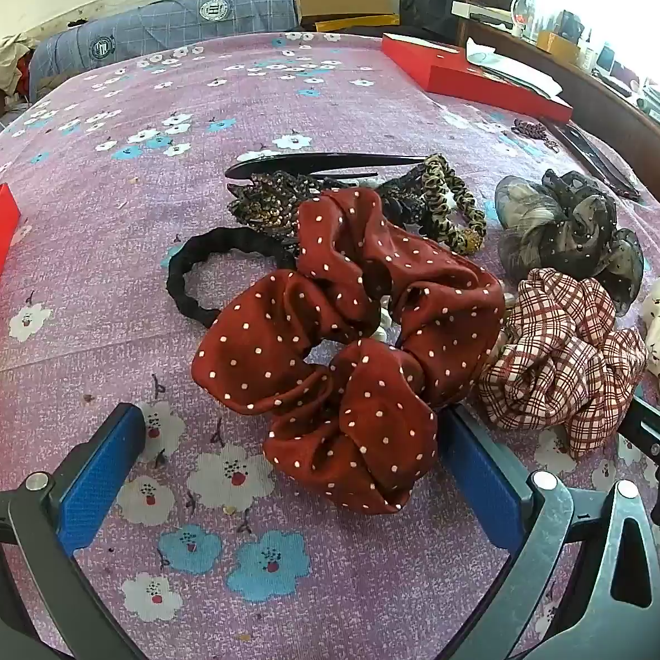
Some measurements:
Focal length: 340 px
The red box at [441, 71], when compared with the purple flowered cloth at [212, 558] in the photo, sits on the right.
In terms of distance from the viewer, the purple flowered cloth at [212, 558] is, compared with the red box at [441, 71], closer.
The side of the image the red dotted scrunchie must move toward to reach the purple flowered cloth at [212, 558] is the left.
